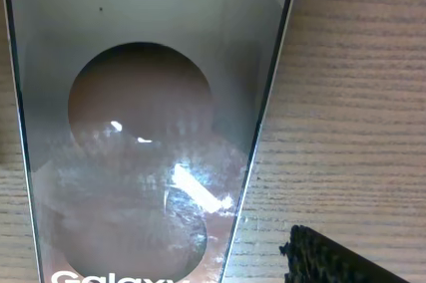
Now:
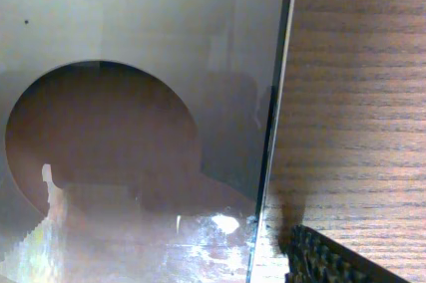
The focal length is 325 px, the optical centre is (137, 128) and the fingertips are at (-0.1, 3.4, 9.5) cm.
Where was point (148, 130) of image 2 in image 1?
[174, 99]
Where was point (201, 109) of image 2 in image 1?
[215, 84]
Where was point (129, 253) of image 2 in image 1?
[148, 191]
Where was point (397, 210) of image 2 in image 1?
[355, 168]
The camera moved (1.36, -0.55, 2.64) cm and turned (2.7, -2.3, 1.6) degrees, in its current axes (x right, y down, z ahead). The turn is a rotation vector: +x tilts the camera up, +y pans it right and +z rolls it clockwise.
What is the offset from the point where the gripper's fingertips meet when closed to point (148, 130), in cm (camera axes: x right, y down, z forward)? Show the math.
Match in image 1: (174, 99)
Lens distortion: small
With the camera's turn undone = (174, 99) rotated by (-2.7, 2.3, -1.6) degrees = (187, 113)
Parallax in x = 187 - 148 = 39 px
Pixels from centre = 187 - 137 = 50 px
Depth = (focal length · move right - pixels from centre · move ahead) / parallax = (325 · 1.36 - 50 · 2.64) / 39 = (442 - 132) / 39 = 310 / 39 = 7.9 cm
Right of the camera = (x - centre x) · depth / focal length = (148 - 137) · 7.9 / 325 = 0.3 cm
Down from the camera = (y - centre y) · depth / focal length = (130 - 128) · 7.9 / 325 = 0.0 cm
From the fingertips = (right, down, depth) - fingertips = (0.3, 0.0, 7.9) - (-0.1, 3.4, 9.5) = (0.4, -3.4, -1.6) cm
Between the fingers? no
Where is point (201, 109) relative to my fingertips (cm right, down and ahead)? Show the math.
Match in image 1: (215, 84)
Lens distortion: small
With the camera's turn undone = (215, 84) rotated by (-2.7, 2.3, -1.6) degrees = (227, 97)
Parallax in x = 227 - 201 = 26 px
Pixels from centre = 227 - 137 = 90 px
Depth = (focal length · move right - pixels from centre · move ahead) / parallax = (325 · 1.36 - 90 · 2.64) / 26 = (442 - 237.6) / 26 = 204.4 / 26 = 7.9 cm
Right of the camera = (x - centre x) · depth / focal length = (201 - 137) · 7.9 / 325 = 1.6 cm
Down from the camera = (y - centre y) · depth / focal length = (109 - 128) · 7.9 / 325 = -0.5 cm
From the fingertips = (right, down, depth) - fingertips = (1.6, -0.5, 7.9) - (-0.1, 3.4, 9.5) = (1.7, -3.9, -1.6) cm
Between the fingers? no
